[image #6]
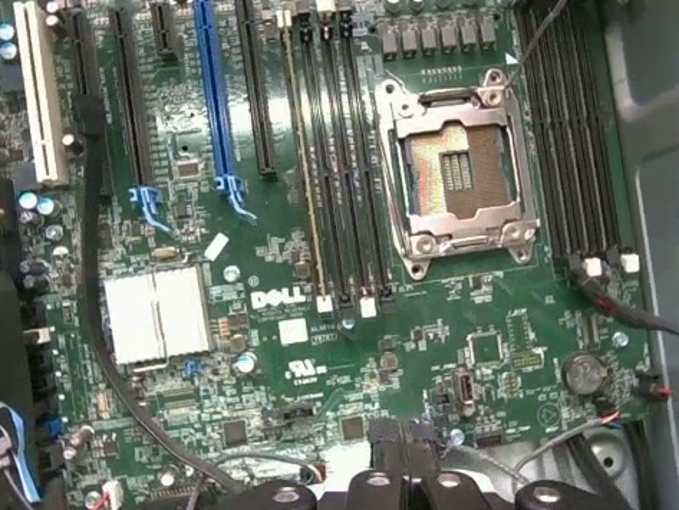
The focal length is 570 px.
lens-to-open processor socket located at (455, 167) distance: 293 mm
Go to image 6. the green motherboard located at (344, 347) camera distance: 289 mm
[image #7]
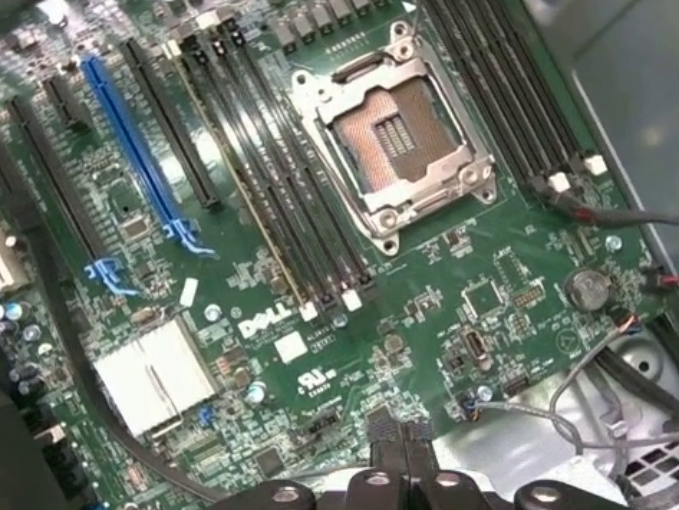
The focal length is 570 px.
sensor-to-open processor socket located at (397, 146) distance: 286 mm
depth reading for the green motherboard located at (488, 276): 285 mm
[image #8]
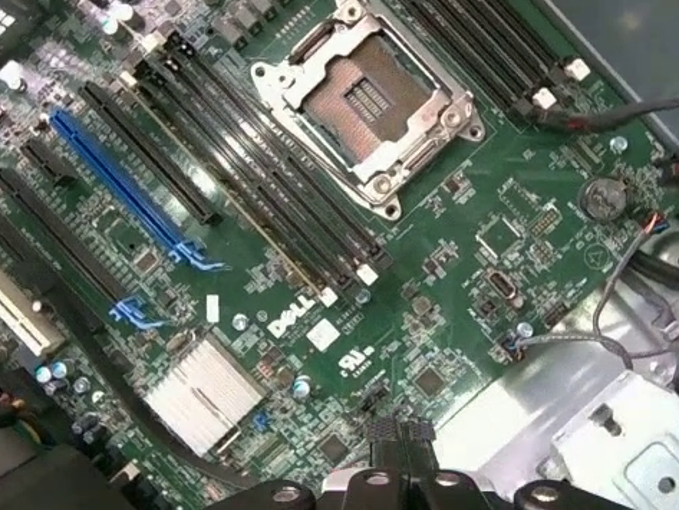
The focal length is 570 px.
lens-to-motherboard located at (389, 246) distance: 282 mm
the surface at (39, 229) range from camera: 298 mm
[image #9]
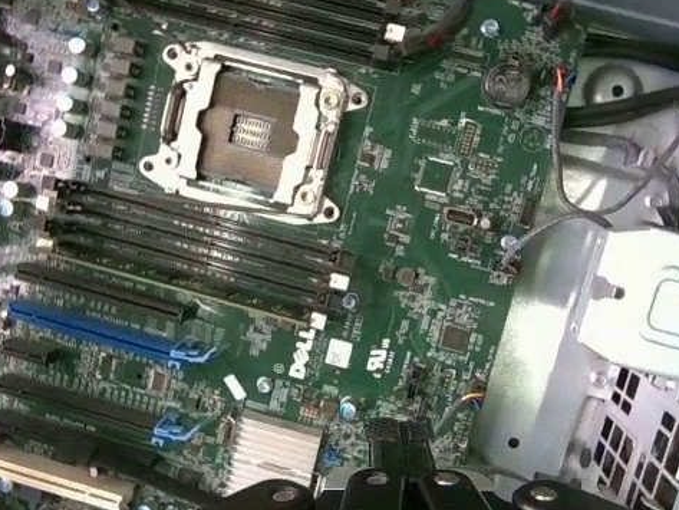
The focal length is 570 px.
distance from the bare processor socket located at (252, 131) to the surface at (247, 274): 71 mm
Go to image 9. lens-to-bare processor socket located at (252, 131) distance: 282 mm
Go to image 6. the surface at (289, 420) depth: 283 mm
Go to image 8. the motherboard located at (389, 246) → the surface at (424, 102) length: 72 mm
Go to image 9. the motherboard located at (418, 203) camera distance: 276 mm
